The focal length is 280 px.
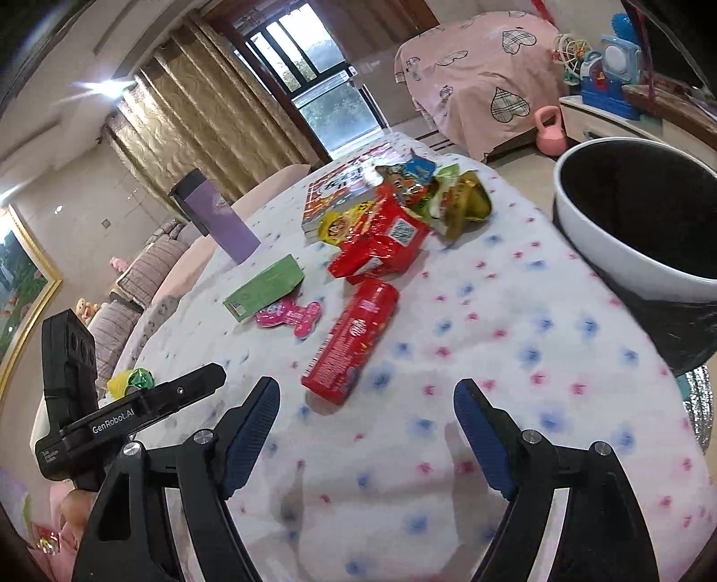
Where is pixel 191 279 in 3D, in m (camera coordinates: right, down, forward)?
(-1.096, -0.175, 1.498)

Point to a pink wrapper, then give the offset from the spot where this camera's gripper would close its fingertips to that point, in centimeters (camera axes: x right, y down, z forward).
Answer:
(291,316), offset (-7.1, -2.8, 13.3)

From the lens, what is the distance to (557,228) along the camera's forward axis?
166 mm

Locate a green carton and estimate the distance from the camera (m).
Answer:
[265, 289], 0.273 m

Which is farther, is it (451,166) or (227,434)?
(451,166)

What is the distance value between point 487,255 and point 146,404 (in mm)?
257

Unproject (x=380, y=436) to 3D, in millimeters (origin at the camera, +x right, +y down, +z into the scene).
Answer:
(9, 74, 145)

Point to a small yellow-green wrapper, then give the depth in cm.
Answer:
(132, 381), 34.3 cm

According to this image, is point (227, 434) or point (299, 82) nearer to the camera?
point (227, 434)

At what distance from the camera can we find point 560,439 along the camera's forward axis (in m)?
0.09

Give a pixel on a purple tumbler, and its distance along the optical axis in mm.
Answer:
(215, 215), 402 mm

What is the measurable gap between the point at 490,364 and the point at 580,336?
5.6 cm

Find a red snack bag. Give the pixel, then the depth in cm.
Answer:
(381, 244), 19.8 cm

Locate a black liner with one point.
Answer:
(637, 220)

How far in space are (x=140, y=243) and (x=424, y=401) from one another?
3.24m

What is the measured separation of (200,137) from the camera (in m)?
1.72

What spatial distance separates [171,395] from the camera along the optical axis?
14.7 cm

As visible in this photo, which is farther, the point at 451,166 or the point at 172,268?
the point at 172,268

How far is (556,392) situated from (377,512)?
0.359 ft

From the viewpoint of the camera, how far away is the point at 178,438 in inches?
9.40

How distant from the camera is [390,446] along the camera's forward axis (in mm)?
138

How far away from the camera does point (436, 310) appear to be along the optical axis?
184 mm

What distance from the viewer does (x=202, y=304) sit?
44.7 cm
